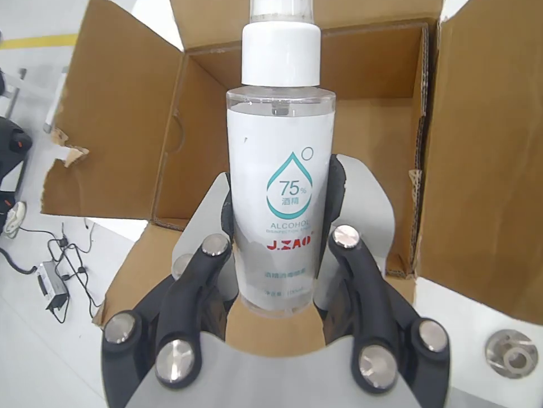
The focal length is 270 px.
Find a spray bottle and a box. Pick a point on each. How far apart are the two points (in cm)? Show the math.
Spray bottle: at (279, 116), depth ≈ 8.1 cm
Box: at (465, 114), depth ≈ 18.6 cm
Gap across the image ≈ 13.5 cm
Depth gap = 18.6 − 8.1 = 10.5 cm
Total distance = √(gap across the image² + depth gap²) = √(13.5² + 10.5²) = 17.1 cm
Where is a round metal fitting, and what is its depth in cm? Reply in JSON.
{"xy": [376, 363], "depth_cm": 5.5}
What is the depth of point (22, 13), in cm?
229.6
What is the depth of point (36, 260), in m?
1.590
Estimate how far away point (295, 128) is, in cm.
8.2
